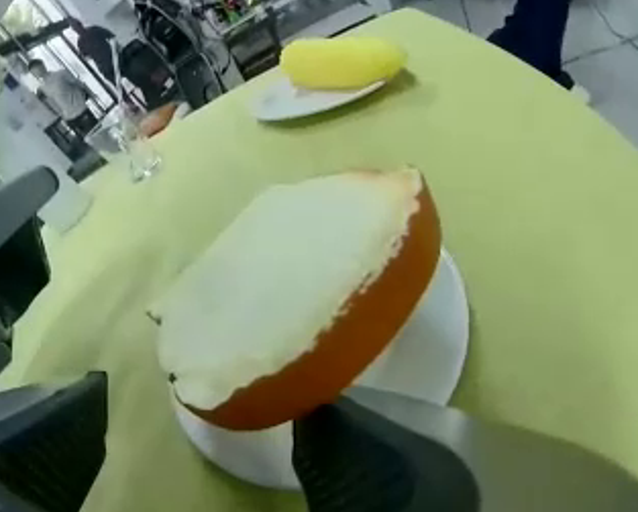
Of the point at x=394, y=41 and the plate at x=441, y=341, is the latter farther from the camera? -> No
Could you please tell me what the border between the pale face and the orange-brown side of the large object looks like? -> Ragged and uneven
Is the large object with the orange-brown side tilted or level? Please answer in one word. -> Tilted
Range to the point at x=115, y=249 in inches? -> ~11.7 inches
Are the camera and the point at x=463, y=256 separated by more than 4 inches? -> Yes
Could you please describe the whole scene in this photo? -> A table with a yellow-green covering holds a white plate, with a large object that has a pale, flat face and an orange-brown outer side tilted above it near dark gripper fingers. Farther back there is a yellow, elongated item on another white plate, and some clear glassware stands to the left. The background shows a room with a pale floor, assorted equipment and people partly in view.
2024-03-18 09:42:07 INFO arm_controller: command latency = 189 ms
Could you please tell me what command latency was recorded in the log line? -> 189 ms
